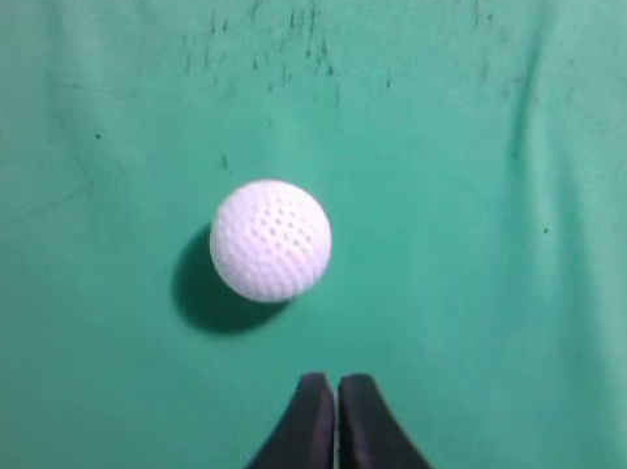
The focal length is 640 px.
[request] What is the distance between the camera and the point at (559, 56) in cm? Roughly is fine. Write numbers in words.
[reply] twenty-four centimetres
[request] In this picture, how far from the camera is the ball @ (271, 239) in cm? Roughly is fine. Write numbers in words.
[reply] twenty centimetres
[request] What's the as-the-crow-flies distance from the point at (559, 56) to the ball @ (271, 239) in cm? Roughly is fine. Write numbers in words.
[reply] thirteen centimetres
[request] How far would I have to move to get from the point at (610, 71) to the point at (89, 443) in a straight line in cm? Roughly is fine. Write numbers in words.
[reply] twenty-four centimetres
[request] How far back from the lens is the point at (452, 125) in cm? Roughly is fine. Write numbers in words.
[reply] twenty-four centimetres
